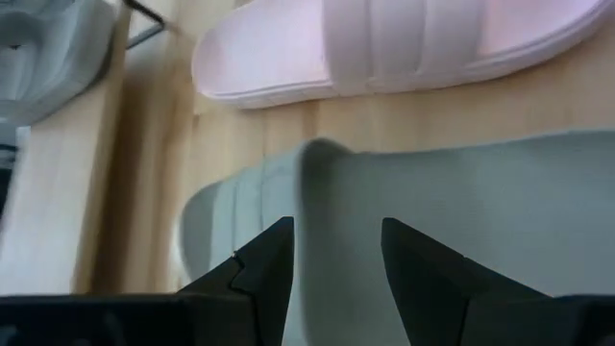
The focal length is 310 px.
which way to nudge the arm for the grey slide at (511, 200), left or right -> Right
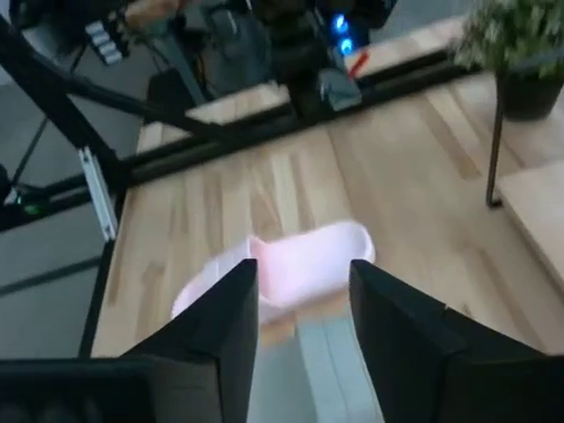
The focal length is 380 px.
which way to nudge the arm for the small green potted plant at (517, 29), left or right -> Right
